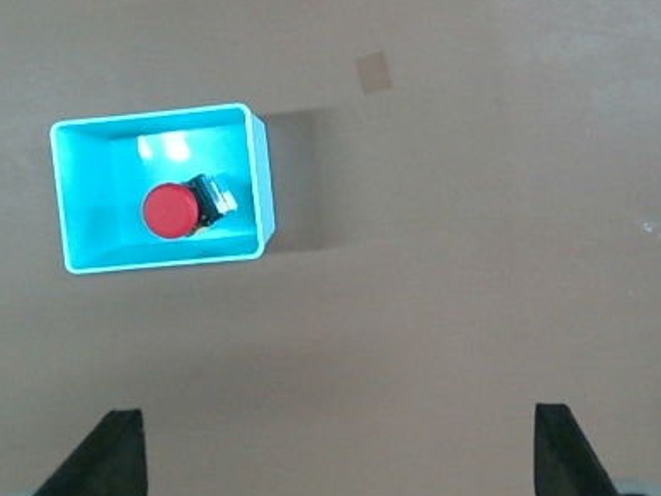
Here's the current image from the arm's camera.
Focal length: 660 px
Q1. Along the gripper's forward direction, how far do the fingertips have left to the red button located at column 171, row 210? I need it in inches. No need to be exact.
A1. 11 in

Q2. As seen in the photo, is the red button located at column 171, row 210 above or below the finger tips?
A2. above

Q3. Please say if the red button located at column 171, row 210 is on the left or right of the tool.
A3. left

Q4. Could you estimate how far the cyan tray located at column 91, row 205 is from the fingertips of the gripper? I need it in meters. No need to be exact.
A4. 0.39 m

